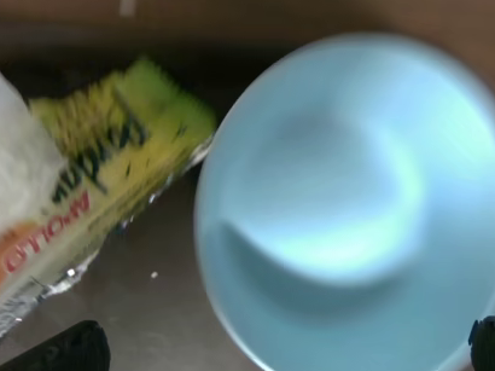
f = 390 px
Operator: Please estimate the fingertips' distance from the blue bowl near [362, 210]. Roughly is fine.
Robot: 9 cm
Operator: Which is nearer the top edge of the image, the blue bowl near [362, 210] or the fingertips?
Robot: the blue bowl near [362, 210]
